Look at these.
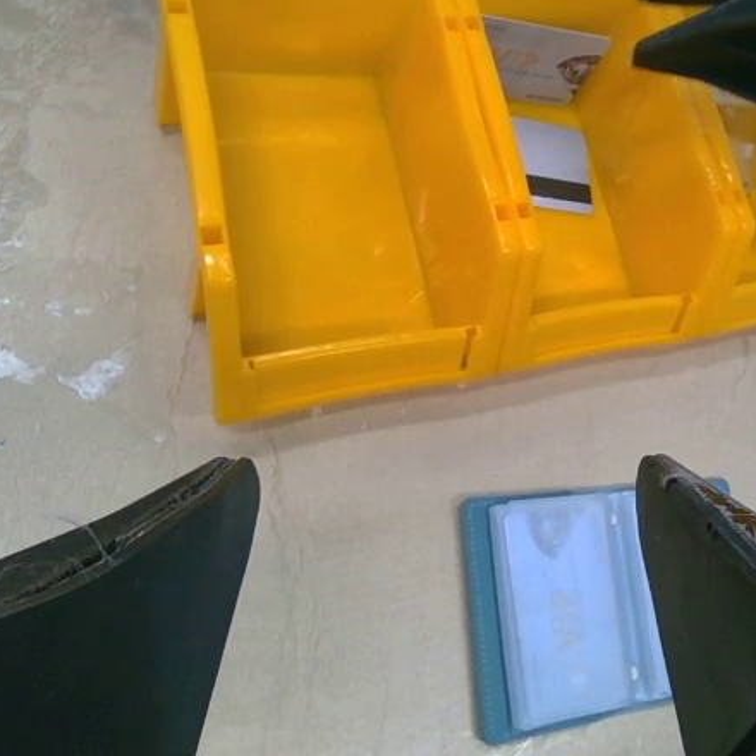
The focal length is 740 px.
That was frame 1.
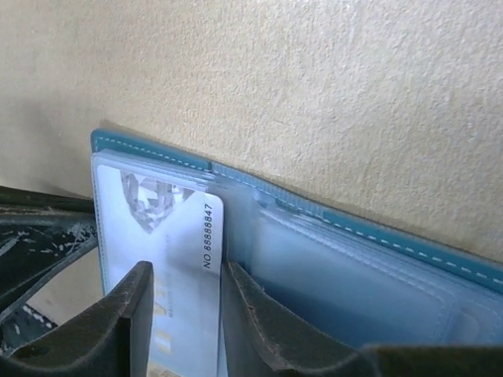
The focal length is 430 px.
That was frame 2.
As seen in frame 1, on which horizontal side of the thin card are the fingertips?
left
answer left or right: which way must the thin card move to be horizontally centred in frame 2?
right
